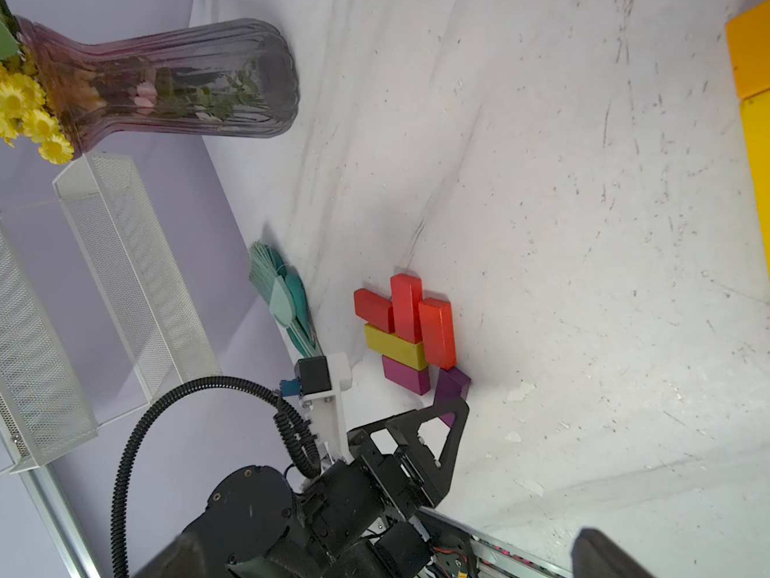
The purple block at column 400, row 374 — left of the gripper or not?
No
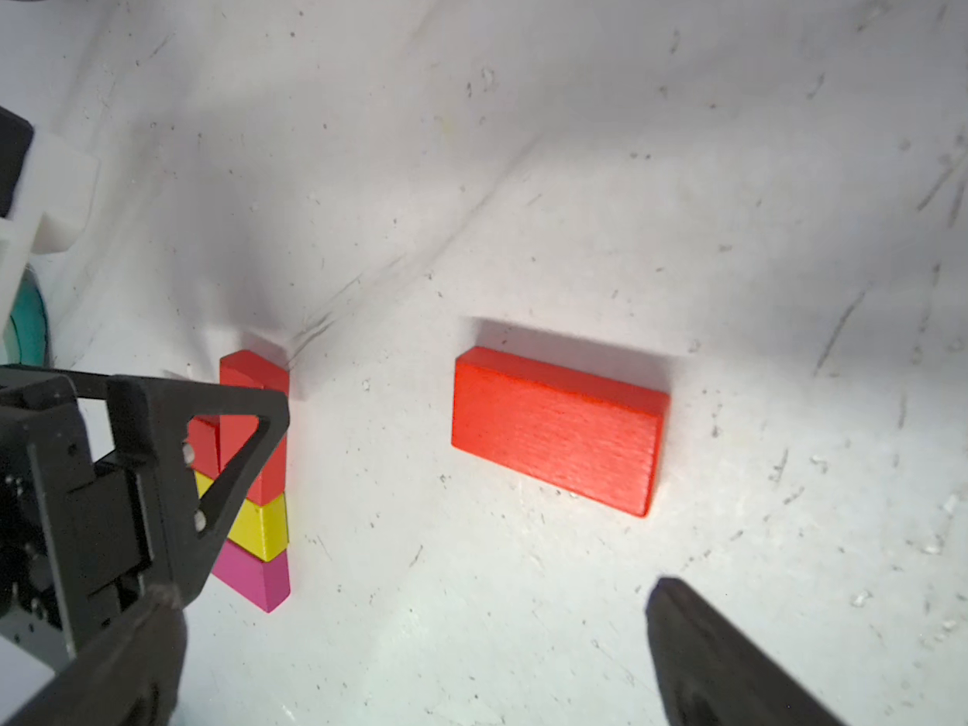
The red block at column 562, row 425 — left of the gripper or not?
No
